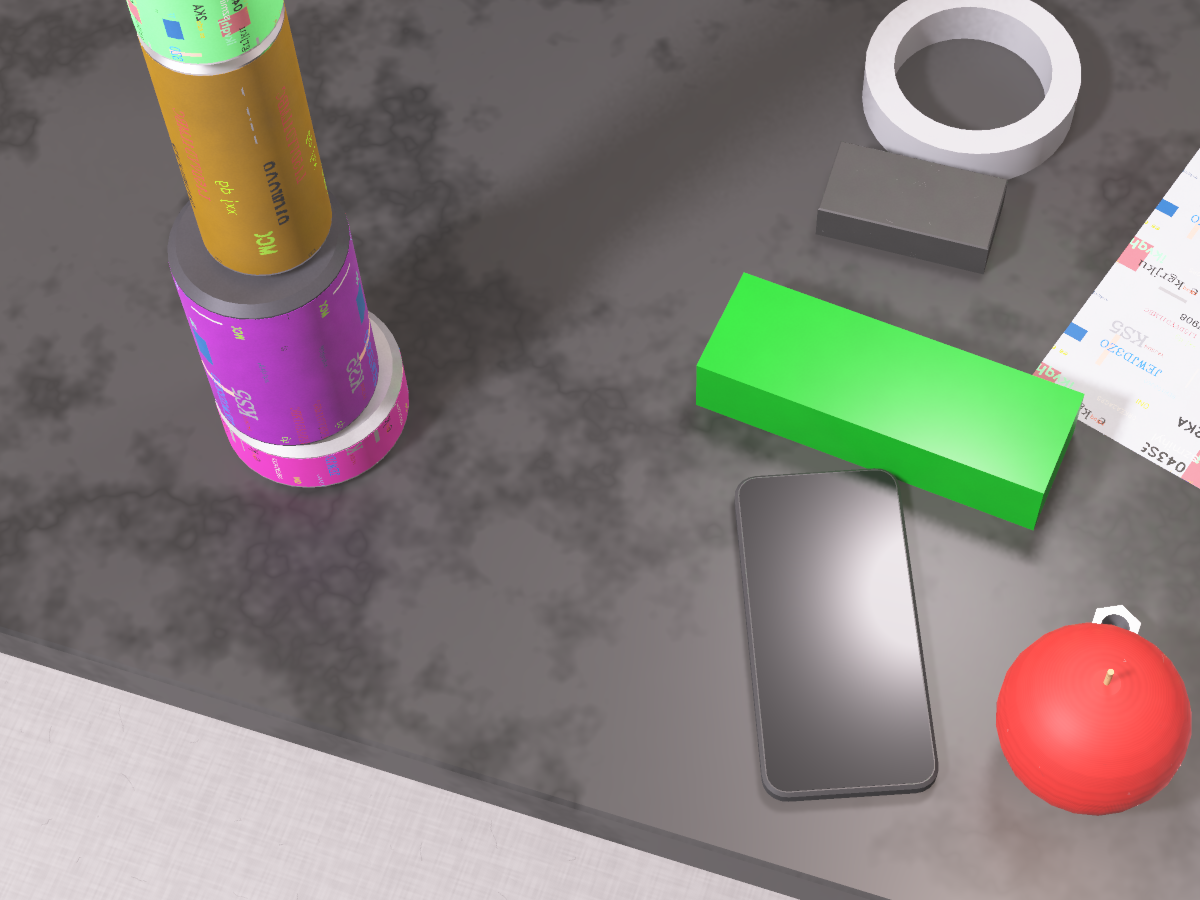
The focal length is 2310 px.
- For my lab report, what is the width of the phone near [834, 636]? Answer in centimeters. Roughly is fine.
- 7 cm
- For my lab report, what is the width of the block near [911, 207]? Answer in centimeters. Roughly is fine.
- 5 cm
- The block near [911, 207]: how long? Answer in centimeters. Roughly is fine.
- 8 cm
